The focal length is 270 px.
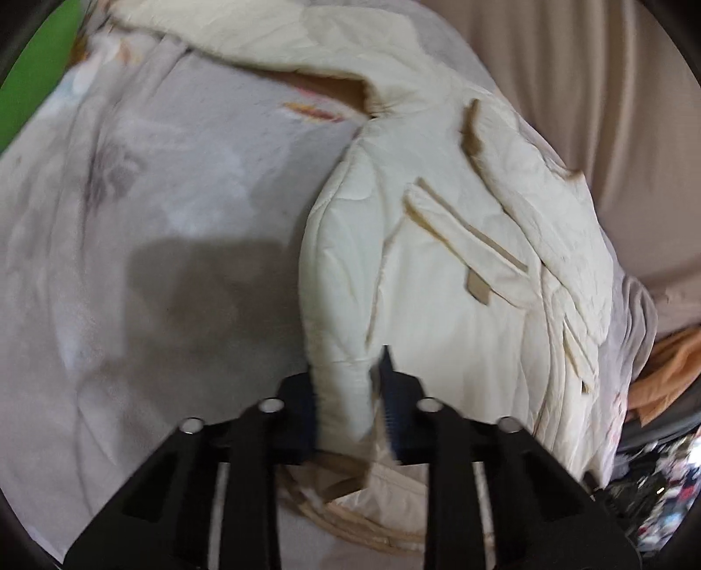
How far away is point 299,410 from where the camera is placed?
7.9 cm

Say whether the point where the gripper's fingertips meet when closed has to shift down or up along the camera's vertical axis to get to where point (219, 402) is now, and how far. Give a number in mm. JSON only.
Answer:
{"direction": "down", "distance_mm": 23}

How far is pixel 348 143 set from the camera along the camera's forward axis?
0.694 ft

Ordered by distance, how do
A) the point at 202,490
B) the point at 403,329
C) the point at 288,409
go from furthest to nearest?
the point at 403,329 → the point at 288,409 → the point at 202,490

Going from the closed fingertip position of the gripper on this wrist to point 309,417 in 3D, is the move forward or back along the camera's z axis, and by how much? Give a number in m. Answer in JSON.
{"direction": "back", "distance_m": 0.054}

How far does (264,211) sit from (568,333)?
35.8 cm

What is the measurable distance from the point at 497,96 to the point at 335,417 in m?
0.573

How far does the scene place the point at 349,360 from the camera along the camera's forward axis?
9.7 cm

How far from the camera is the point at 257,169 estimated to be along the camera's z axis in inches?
6.48

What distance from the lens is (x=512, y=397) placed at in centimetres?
17.2

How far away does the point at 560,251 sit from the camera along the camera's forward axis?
0.304 metres

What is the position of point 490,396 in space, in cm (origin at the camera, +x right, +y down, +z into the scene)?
(10.0, 7.9, 16.1)

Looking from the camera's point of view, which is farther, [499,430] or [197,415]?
[197,415]

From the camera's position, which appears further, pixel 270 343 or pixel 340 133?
pixel 340 133

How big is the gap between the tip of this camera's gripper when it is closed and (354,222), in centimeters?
6.8

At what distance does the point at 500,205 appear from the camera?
0.256 metres

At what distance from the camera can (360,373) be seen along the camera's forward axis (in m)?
0.097

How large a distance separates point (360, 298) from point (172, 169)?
145mm

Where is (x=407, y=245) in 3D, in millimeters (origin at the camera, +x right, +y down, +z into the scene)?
(37, -25, 169)

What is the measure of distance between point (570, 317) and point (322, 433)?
0.358 meters

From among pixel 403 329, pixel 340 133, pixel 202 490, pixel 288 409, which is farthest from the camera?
pixel 340 133

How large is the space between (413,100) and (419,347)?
23.6cm

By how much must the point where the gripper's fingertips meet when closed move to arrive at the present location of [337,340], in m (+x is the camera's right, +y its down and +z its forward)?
(-0.004, -0.014, -0.032)

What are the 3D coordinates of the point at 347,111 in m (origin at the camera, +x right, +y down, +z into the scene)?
(-0.003, -0.172, 0.228)

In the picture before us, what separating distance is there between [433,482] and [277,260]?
5.28 inches

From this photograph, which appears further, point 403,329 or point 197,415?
point 403,329

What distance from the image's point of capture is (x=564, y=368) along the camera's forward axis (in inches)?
8.93
